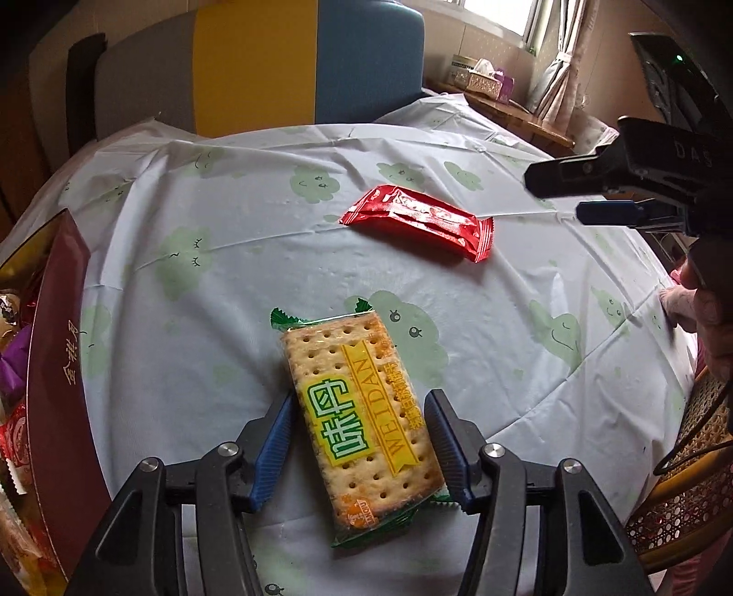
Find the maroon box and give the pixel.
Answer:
(57, 367)

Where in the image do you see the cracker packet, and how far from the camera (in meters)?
[360, 420], 0.102 meters

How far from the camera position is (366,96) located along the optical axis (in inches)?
27.15

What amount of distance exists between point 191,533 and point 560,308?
27.7 centimetres

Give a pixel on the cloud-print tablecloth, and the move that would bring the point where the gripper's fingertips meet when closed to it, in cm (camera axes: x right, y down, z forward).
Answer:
(206,239), offset (-10.9, -9.2, 4.3)

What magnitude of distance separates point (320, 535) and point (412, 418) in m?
0.063

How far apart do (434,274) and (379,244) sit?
0.144 feet

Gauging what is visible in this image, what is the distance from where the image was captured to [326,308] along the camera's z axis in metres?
0.156

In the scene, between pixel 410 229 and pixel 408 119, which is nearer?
pixel 410 229

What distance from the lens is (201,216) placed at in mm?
187

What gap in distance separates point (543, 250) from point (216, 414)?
0.298 meters

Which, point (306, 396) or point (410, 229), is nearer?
point (306, 396)

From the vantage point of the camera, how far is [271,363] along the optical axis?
13.2cm

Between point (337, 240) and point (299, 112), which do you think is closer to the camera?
point (337, 240)

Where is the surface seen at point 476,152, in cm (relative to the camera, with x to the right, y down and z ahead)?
(18.3, -26.2, 35.8)

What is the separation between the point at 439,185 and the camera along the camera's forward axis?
0.259 meters

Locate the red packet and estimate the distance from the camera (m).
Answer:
[419,223], 0.197 m

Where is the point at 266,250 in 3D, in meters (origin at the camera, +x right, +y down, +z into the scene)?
(-0.062, -0.046, 0.175)

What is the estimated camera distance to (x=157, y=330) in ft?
0.426

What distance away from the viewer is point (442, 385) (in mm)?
137

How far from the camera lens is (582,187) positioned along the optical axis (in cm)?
8.4
